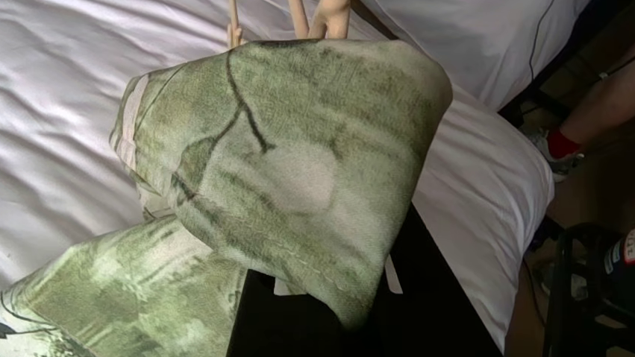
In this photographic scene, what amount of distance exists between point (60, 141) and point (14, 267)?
12.1 cm

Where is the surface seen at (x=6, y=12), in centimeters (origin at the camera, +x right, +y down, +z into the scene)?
(-31.7, -16.9, 46.4)

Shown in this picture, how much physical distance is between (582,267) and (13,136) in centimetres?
57.6

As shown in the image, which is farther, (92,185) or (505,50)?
(505,50)

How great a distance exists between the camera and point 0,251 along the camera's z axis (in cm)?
34.9

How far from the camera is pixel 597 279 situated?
0.514 meters

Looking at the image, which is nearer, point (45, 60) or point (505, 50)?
point (45, 60)

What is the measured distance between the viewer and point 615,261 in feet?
1.655

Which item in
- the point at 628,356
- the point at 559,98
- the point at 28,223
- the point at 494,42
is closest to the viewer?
the point at 28,223

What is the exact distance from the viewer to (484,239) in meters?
0.535

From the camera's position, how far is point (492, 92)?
3.910ft

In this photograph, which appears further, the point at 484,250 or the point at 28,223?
the point at 484,250

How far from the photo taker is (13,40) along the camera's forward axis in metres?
0.449

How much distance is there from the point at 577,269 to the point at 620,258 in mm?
48

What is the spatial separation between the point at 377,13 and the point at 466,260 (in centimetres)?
84.7

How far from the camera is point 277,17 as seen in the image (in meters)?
0.589

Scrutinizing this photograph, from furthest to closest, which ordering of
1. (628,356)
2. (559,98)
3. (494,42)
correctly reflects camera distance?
(559,98)
(494,42)
(628,356)

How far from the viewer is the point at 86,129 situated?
1.401 feet

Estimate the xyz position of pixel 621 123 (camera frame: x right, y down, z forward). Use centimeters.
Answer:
(79.9, -14.7, 133.0)

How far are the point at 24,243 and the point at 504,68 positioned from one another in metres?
1.064

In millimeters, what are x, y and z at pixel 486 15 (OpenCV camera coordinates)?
(370, -363, 1092)

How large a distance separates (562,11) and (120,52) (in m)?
1.000

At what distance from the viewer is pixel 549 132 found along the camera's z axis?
1.470 m
